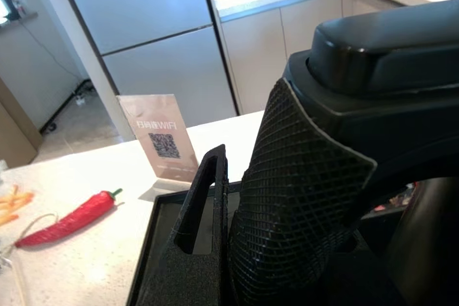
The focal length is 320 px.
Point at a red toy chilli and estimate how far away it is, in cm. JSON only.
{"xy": [98, 205], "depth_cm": 49.1}
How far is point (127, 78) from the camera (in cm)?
180.9
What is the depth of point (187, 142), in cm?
44.3
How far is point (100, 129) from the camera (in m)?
2.799
